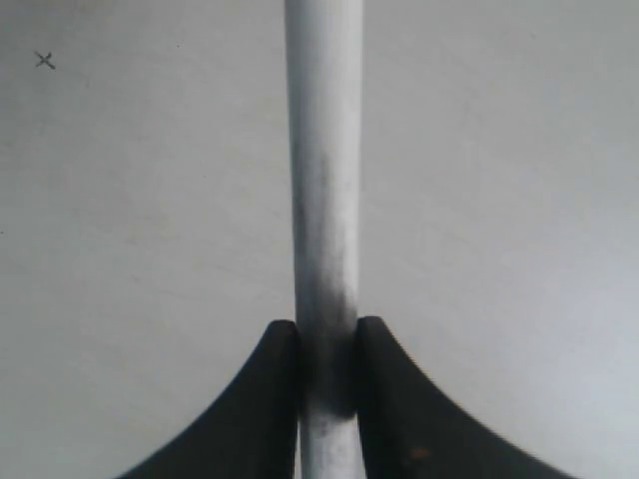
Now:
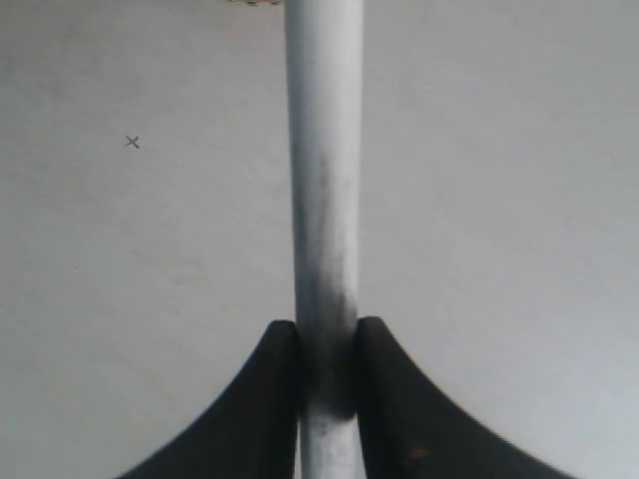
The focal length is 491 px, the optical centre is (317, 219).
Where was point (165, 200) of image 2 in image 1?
[100, 137]
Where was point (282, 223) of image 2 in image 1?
[256, 158]
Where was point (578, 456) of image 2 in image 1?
[630, 411]
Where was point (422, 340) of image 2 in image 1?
[442, 292]
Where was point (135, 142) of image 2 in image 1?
[48, 60]
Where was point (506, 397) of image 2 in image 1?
[546, 352]
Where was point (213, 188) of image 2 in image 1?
[160, 117]
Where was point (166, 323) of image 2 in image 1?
[124, 292]
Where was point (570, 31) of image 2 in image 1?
out of view
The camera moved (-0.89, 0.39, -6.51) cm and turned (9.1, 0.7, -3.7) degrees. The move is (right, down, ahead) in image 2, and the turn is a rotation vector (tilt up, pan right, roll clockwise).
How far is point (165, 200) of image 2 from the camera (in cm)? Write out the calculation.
In image 1: (100, 137)
Lens distortion: small
Corrected for the turn = (100, 137) rotated by (-9.1, -0.7, 3.7) degrees = (100, 202)
Disparity in x = 100 - 165 = -65 px
Pixels from centre = 100 - 317 = -217 px
Depth = (focal length * move right - pixels from centre * move ahead) / disparity = (491 * (-0.89) - (-217) * (-6.51)) / (-65) = (-436.99 - 1412.67) / (-65) = -1849.66 / (-65) = 28.5 cm
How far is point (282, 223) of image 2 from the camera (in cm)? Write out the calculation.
In image 1: (256, 158)
Lens distortion: small
Corrected for the turn = (256, 158) rotated by (-9.1, -0.7, 3.7) degrees = (252, 232)
Disparity in x = 252 - 282 = -30 px
Pixels from centre = 252 - 317 = -65 px
Depth = (focal length * move right - pixels from centre * move ahead) / disparity = (491 * (-0.89) - (-65) * (-6.51)) / (-30) = (-436.99 - 423.15) / (-30) = -860.14 / (-30) = 28.7 cm
